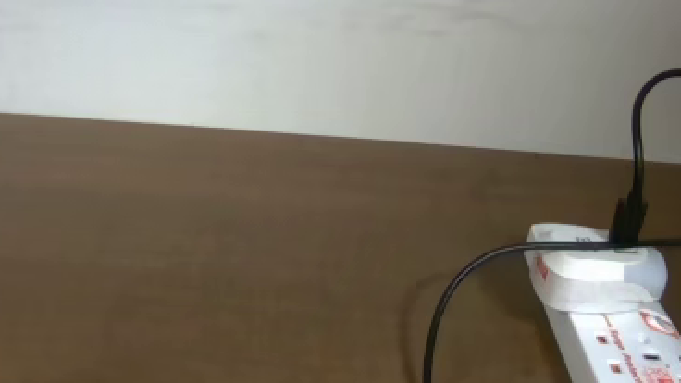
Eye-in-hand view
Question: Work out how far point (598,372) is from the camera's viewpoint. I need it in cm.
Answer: 31.6 cm

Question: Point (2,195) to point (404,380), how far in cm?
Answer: 35.5 cm

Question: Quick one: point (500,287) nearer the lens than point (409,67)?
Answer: yes

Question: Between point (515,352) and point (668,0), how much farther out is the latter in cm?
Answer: 20.3 cm

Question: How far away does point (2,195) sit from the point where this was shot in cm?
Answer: 47.0 cm

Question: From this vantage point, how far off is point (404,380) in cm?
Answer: 33.3 cm

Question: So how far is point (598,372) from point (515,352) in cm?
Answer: 5.5 cm

